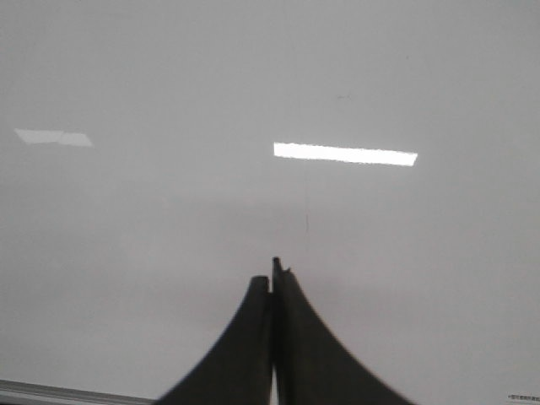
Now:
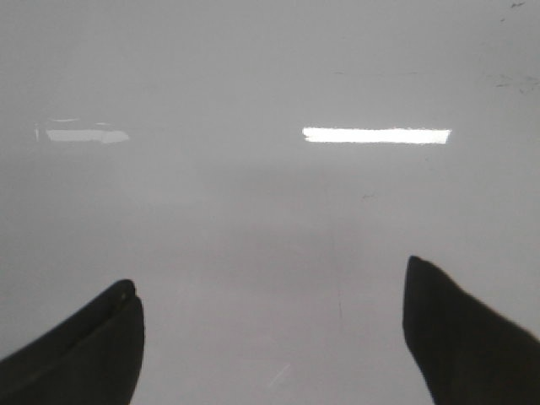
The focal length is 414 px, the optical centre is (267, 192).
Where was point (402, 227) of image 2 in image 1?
[377, 129]
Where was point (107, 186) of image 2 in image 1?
[49, 78]
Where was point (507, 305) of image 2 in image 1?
[487, 215]
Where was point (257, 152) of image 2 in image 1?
[223, 43]
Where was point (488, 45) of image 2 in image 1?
out of view
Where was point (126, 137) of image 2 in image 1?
[75, 24]
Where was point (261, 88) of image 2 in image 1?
out of view
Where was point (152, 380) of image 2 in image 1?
[86, 307]
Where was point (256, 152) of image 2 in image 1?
[222, 43]
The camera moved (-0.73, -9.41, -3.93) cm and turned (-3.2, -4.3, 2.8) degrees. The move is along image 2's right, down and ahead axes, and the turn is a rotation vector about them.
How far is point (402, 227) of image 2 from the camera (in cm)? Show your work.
Same point in image 1: (377, 129)
Lens distortion: small
Corrected for the turn = (377, 129) rotated by (3.2, 4.3, -2.8) degrees = (408, 97)
Parallax in y = 97 - 227 = -130 px
Pixels from centre = 97 - 192 = -95 px
Depth = (focal length · move down - pixels from centre · move ahead) / parallax = (414 · (-9.41) - (-95) · (-3.93)) / (-130) = (-3895.74 - 373.35) / (-130) = -4269.09 / (-130) = 32.8 cm
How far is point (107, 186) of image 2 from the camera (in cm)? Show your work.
Same point in image 1: (49, 78)
Lens distortion: small
Corrected for the turn = (49, 78) rotated by (3.2, 4.3, -2.8) degrees = (78, 67)
Parallax in y = 67 - 186 = -119 px
Pixels from centre = 67 - 192 = -125 px
Depth = (focal length · move down - pixels from centre · move ahead) / parallax = (414 · (-9.41) - (-125) · (-3.93)) / (-119) = (-3895.74 - 491.25) / (-119) = -4386.99 / (-119) = 36.9 cm
